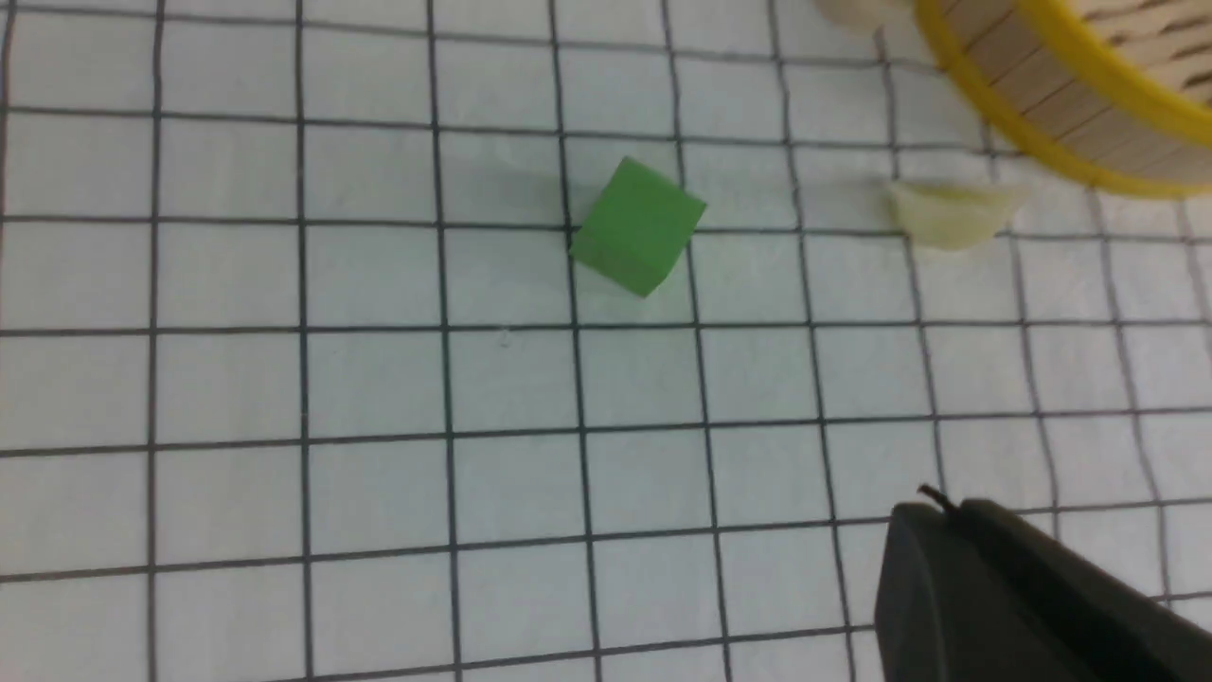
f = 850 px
Operator: Wider than 8 cm? I mean the green cube.
Robot: No.
Operator: the depth at the green cube?
Robot: 31.0 cm.
